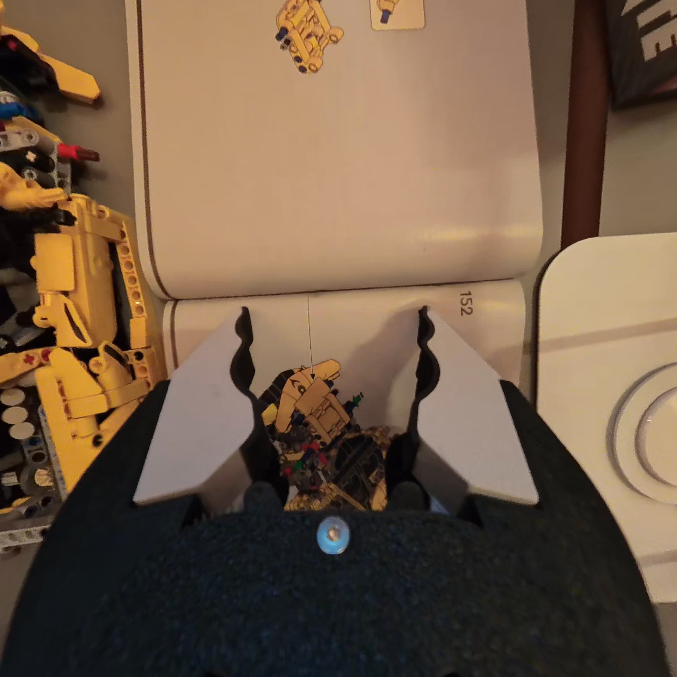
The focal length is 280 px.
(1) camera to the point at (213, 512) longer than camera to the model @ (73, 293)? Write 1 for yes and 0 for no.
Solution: 0
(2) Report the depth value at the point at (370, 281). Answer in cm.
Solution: 14.8 cm
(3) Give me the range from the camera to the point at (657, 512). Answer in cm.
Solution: 17.2 cm
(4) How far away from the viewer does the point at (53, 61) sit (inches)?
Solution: 5.5 in
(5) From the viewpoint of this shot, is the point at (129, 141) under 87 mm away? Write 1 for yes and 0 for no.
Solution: 0
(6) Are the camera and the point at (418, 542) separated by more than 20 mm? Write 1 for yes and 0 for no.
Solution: 1
